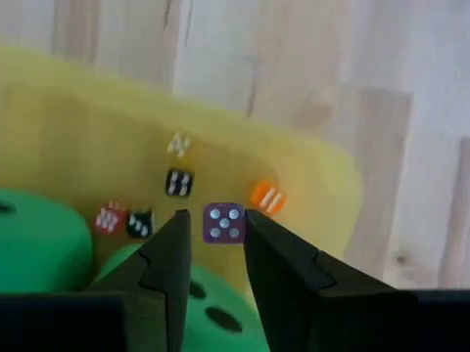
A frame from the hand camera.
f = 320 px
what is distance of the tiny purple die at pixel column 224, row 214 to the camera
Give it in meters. 0.106m
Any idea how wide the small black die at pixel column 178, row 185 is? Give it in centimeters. 1.4cm
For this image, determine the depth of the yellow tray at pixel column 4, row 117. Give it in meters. 0.181m
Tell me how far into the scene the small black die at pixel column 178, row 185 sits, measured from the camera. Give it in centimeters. 17.8cm
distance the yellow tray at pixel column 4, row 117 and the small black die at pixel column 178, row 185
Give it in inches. 4.2in
